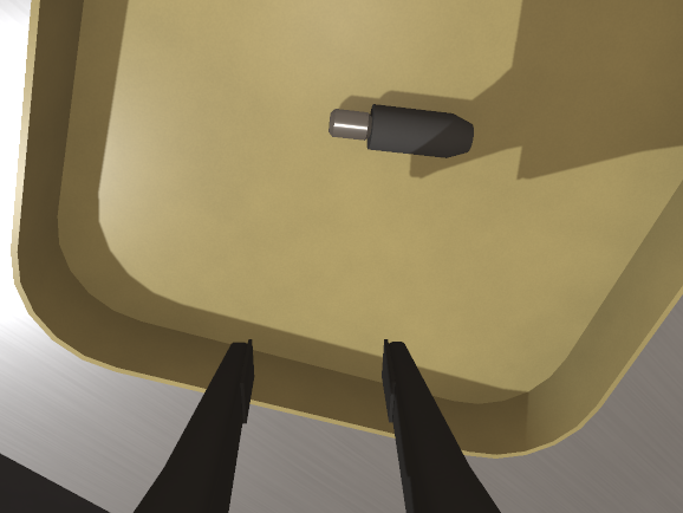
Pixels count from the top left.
The Euclidean distance from the point at 53,231 to the tray at 343,241 measures 10.9 centimeters.
From the viewpoint of this photo, the plug at 404,130 is 17.8 centimeters away.
From the plug at 404,130 to the point at 407,76 it is 2.1 centimeters.
Measured from the camera, the point at 53,231 is 20.3 centimeters away.
In this image, the depth of the point at 407,76 is roughly 18.4 centimeters.
Between the point at 611,205 and the point at 615,419, the more distant from the lens is the point at 615,419.
The tray at 343,241 is at a depth of 21.3 centimeters.
